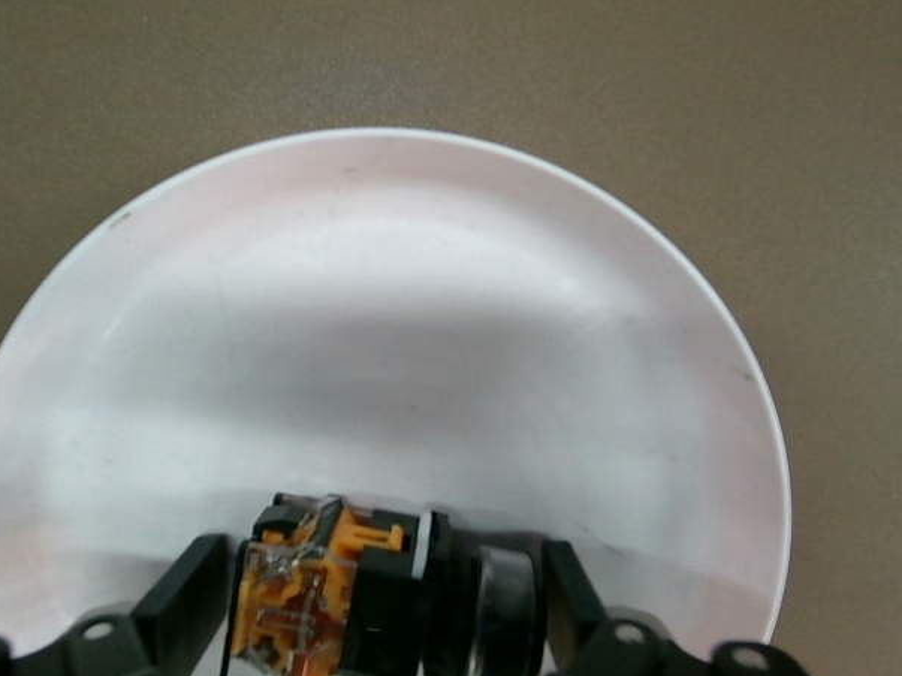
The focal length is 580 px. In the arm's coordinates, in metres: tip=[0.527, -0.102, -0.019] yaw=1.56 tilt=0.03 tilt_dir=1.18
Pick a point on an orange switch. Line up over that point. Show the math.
Orange switch: at (350, 609)
Where the gripper would land: (388, 558)
Error right in the picture ~ -0.006 m
Error up in the picture ~ 0.012 m, after correcting for the viewing angle (in raw pixels, the point is below the landing spot)
Picture right, in the arm's axes = (cos(yaw), sin(yaw)) = (cos(1.56), sin(1.56)) = (0.011, 1.000)
Picture up, in the arm's axes = (-sin(yaw), cos(yaw)) = (-1.000, 0.011)
Move = error right * picture right + error up * picture up = -0.006 * (0.011, 1.000) + 0.012 * (-1.000, 0.011) = (-0.012, -0.006) m
New position = tip + move = (0.527, -0.102) + (-0.012, -0.006) = (0.515, -0.108) m
Length of the move = sqrt((-0.012)**2 + (-0.006)**2) = 0.013 m
Lined up before the move (within 0.02 m)? 0.013 < 0.02, so yes
